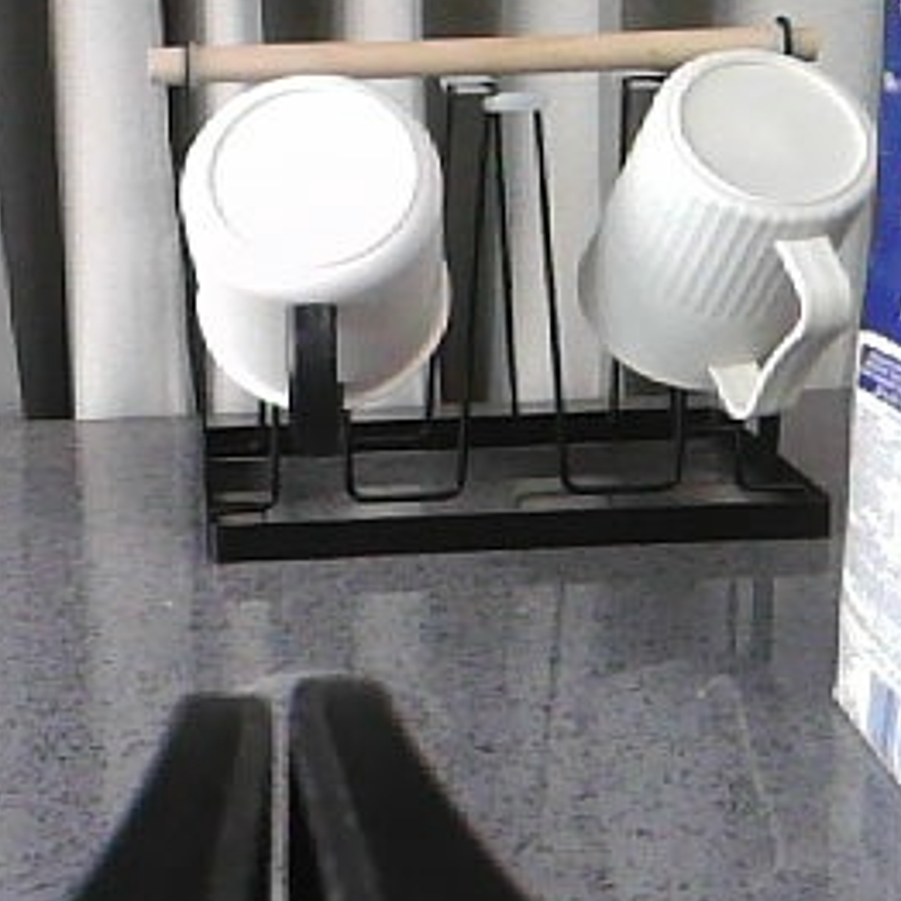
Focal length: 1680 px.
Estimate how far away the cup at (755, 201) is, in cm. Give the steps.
Real span ≈ 11.5 cm
Endpoints: (675, 382), (814, 71)
Apparent span = √((814 - 675)² + (382 - 71)²) = 341 px
Distance from the camera = focal length × real span / apparent span = 1680 × 11.5 / 341 = 56.7 cm
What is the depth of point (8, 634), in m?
0.538
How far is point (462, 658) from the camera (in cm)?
51.0
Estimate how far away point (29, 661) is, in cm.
51.7
